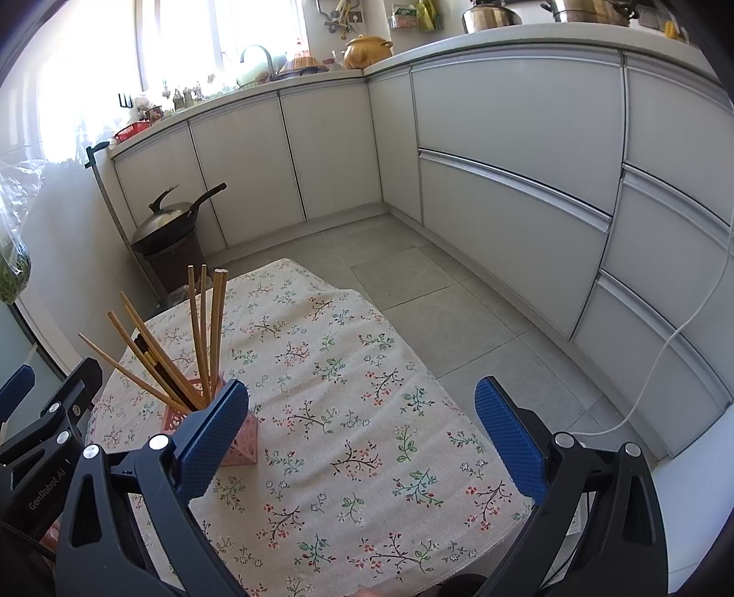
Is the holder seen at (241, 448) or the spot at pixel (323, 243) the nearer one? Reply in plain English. The holder seen at (241, 448) sits closer.
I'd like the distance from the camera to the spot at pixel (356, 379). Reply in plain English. Approximately 36.8 cm.
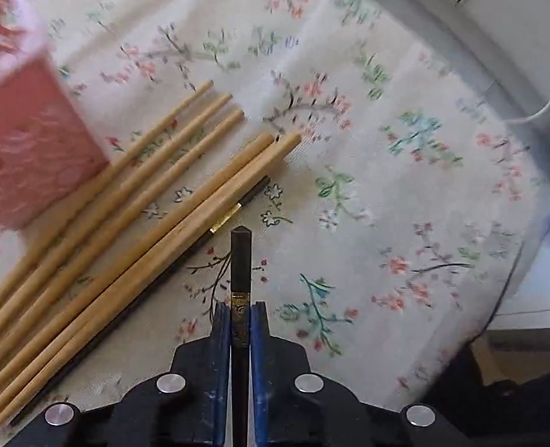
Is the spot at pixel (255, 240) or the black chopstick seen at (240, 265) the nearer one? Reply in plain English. The black chopstick seen at (240, 265) sits closer.
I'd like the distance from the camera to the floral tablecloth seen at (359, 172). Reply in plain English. Approximately 19.7 cm.
